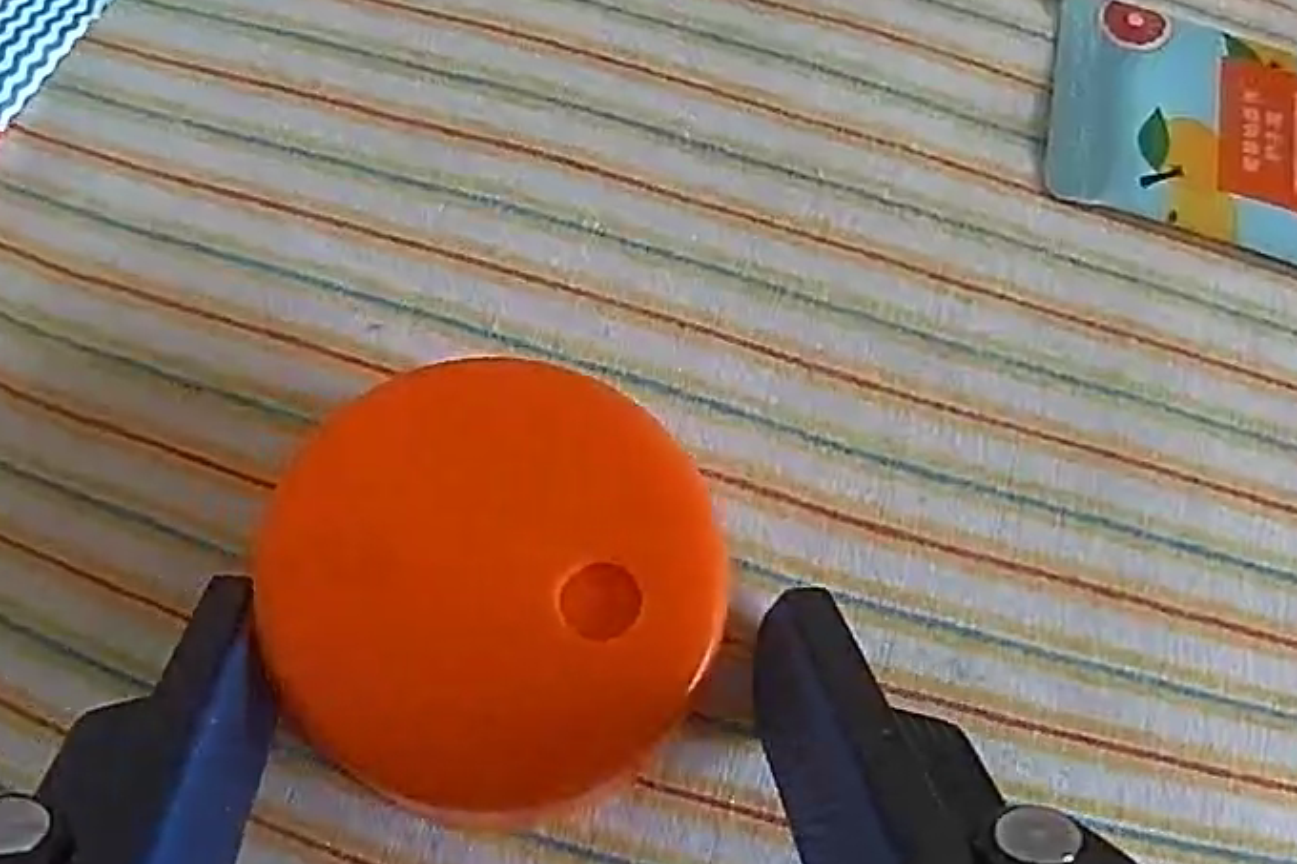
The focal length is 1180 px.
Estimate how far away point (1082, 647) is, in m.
0.119
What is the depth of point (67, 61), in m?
0.165
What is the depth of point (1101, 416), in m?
0.132
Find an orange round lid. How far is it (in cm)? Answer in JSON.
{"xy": [491, 609], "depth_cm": 10.4}
